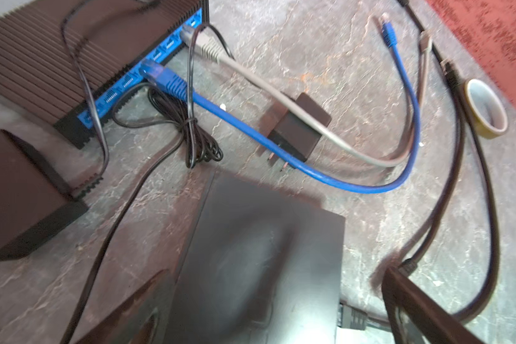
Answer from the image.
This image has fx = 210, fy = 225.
**Question:** Tell me if the gripper is on the right or left side of the tape roll as shown in the photo.
**Answer:** left

**Question:** Name the horizontal side of the gripper, as seen in the picture, where the loose blue plug seen at [387, 33] is.
**Answer:** right

**Question:** Distance check: which is farther from the gripper's fingertips, the black power adapter or the grey plug seen at [202, 44]?
**Answer:** the grey plug

**Question:** To get to the ribbed black switch in this view, which way must the loose blue plug seen at [387, 33] slide, left or right?
**Answer:** left

**Question:** Relative to the loose blue plug seen at [387, 33], is the black power adapter up or down in the image?
**Answer:** down

